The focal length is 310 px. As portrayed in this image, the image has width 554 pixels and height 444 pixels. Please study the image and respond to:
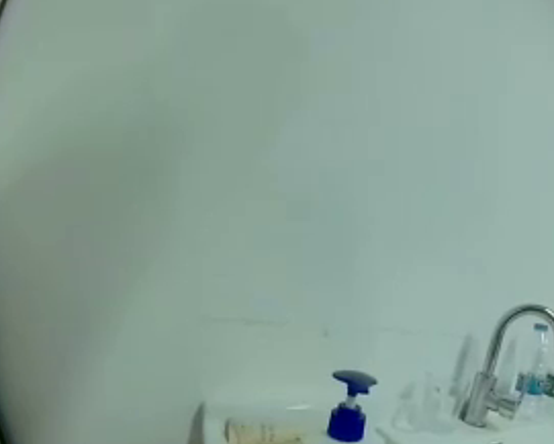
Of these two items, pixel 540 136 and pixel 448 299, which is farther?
pixel 540 136

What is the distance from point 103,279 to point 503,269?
731mm

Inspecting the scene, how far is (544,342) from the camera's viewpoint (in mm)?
478

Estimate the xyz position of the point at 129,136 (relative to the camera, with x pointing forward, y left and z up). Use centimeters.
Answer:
(43.9, 20.1, 12.3)

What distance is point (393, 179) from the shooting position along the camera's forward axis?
0.512m

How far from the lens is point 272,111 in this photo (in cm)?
48.4

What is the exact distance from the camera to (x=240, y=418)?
0.383 meters

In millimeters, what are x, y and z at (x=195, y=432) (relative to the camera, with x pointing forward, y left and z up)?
(393, 138, -300)

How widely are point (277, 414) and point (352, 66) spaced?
576mm

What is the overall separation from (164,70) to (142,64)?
34 millimetres

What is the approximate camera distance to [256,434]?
35.5 cm

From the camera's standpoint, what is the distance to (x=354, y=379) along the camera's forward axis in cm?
21.4

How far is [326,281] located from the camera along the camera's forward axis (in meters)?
0.466

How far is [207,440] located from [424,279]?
43.6 centimetres

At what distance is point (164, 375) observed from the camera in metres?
0.402

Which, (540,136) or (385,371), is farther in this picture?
(540,136)

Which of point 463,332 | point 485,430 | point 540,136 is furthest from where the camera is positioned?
point 540,136

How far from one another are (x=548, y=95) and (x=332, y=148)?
683 millimetres

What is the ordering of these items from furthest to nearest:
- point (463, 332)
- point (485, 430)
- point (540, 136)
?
point (540, 136) > point (463, 332) > point (485, 430)

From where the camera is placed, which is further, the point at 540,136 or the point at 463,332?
the point at 540,136

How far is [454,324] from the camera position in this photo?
505 millimetres

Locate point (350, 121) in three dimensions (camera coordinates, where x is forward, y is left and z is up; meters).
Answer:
(0.508, -0.113, 0.166)
